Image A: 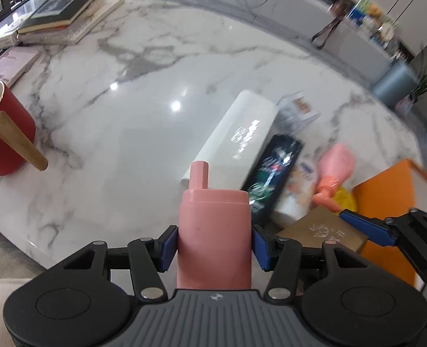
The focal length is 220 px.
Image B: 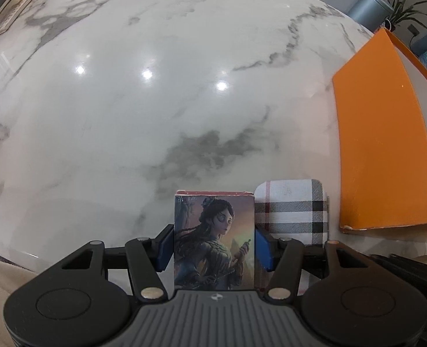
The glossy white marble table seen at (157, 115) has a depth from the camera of 7.5 inches.
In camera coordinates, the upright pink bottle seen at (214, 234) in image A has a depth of 4.9 inches.
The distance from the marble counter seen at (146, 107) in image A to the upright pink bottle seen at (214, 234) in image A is 8.3 inches.
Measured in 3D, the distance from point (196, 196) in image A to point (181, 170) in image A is 4.7 inches.
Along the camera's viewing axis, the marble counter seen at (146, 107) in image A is 10.7 inches out.
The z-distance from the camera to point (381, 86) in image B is 6.2 inches.
